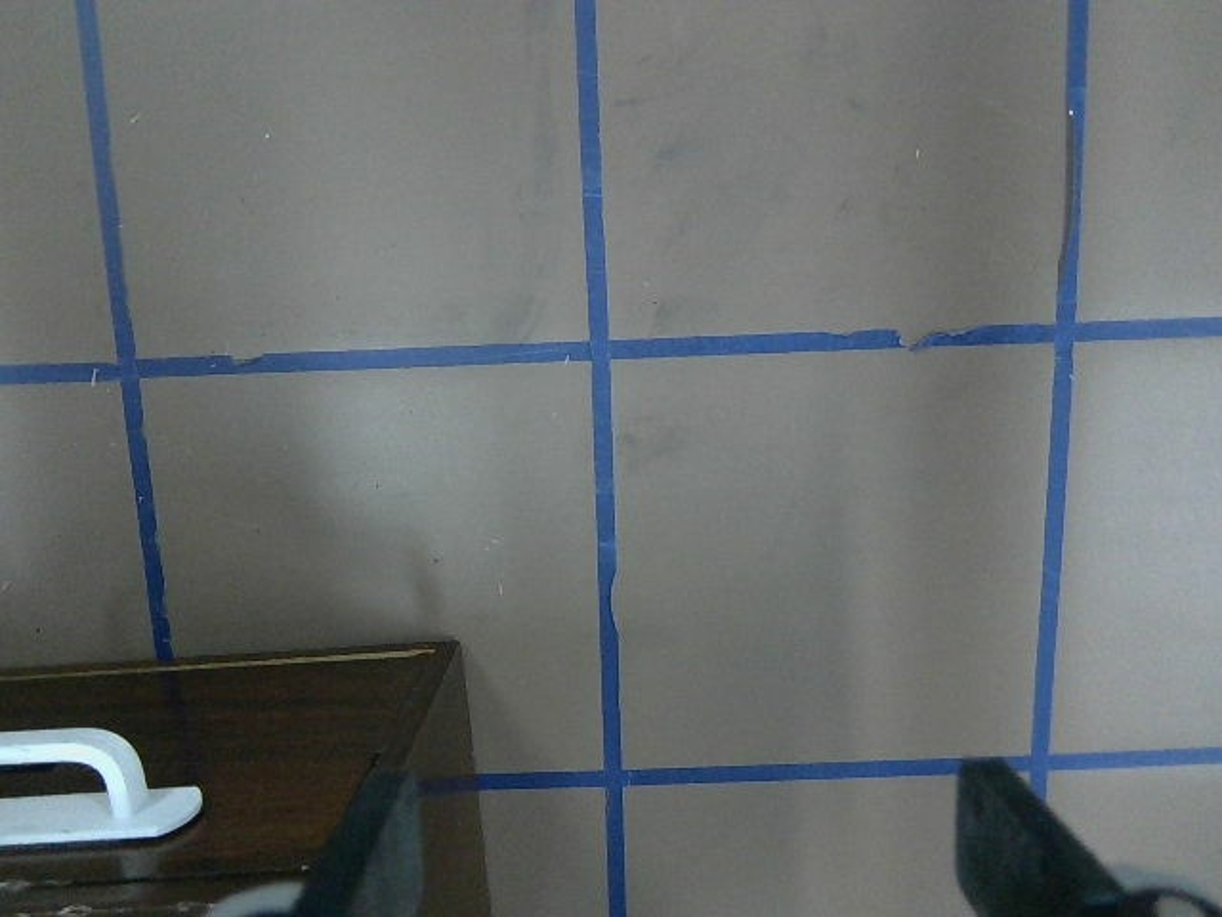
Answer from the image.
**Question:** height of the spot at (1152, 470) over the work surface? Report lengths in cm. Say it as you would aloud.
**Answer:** zero centimetres

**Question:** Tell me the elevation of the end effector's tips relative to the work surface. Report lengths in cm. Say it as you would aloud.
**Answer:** thirty-one centimetres

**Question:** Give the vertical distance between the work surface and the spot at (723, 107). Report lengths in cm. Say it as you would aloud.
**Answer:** zero centimetres

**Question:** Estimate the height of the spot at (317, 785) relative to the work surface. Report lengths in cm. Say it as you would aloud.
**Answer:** fourteen centimetres

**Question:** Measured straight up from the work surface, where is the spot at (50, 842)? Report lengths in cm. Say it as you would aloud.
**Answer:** sixteen centimetres

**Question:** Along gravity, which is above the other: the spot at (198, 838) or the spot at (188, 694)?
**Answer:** the spot at (198, 838)

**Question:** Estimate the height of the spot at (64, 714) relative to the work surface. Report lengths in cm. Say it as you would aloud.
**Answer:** six centimetres

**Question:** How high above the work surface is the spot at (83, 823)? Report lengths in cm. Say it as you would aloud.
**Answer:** sixteen centimetres

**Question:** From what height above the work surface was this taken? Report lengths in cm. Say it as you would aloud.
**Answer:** forty-six centimetres

